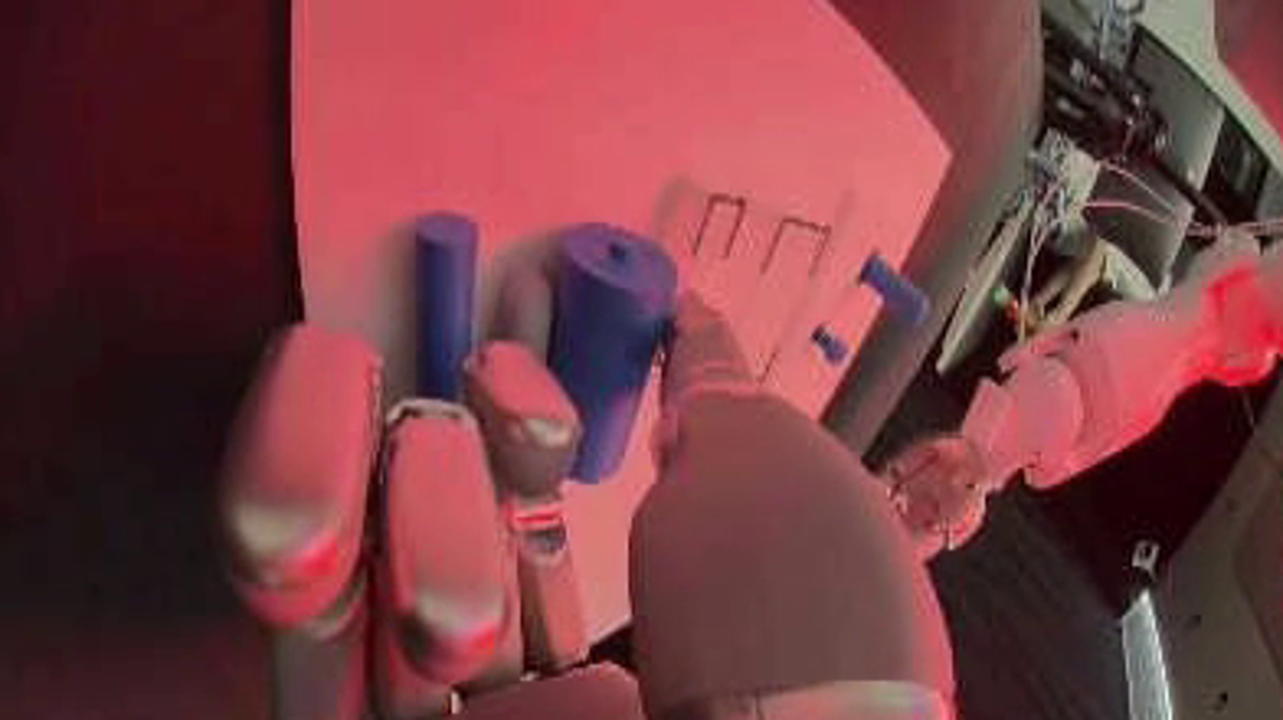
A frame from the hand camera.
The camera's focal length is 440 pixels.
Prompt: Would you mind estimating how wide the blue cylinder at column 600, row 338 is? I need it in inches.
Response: 1.1 inches.

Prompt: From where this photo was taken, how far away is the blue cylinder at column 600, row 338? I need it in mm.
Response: 111 millimetres.

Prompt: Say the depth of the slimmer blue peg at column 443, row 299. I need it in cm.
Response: 9.4 centimetres.

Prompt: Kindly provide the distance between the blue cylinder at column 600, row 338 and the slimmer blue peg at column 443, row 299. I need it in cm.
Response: 3.9 centimetres.

